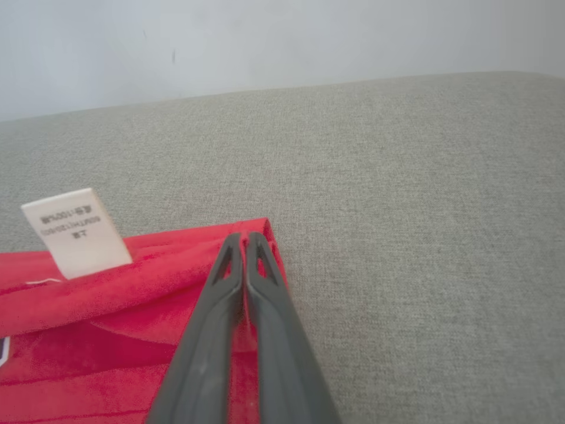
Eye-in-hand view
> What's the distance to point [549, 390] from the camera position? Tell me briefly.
I'd say 0.105 meters.
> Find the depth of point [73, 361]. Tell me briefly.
About 0.114 meters.
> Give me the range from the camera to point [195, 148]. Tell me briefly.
Its depth is about 0.236 meters.
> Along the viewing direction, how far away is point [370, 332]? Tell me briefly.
It's roughly 0.124 meters from the lens.
